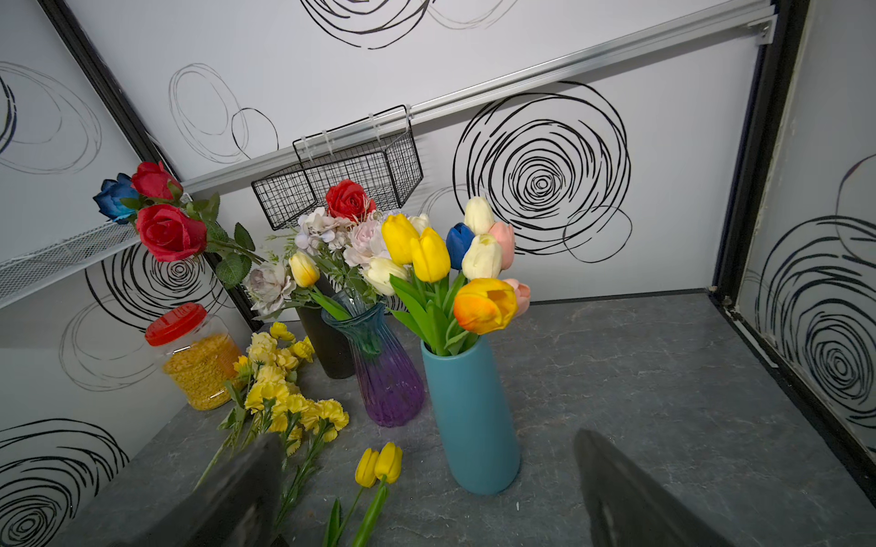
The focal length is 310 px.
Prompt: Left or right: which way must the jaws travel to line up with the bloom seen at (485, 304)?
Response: right

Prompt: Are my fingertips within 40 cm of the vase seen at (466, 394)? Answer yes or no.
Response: yes

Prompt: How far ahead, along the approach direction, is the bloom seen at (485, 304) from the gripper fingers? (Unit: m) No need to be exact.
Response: roughly 0.08 m

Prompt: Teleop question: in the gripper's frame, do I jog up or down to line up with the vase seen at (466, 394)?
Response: down

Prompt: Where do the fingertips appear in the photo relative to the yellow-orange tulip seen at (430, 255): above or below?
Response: below

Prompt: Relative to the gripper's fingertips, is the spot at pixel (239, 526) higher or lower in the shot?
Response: lower

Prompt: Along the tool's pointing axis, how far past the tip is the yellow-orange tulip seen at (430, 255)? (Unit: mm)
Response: roughly 177 mm

